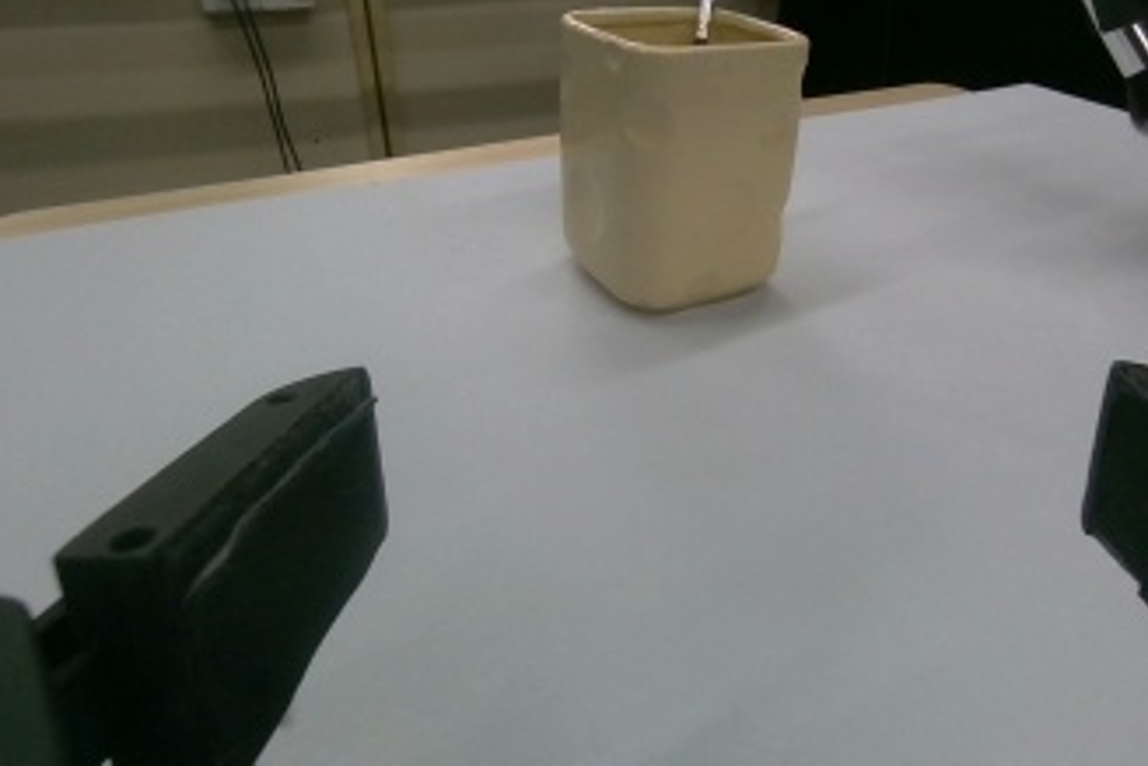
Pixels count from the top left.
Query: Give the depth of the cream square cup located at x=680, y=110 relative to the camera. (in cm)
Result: It's 27.1 centimeters away.
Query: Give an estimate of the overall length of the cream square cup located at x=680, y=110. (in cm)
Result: Best guess, 13.4 centimeters.
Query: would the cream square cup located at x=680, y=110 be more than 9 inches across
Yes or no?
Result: No
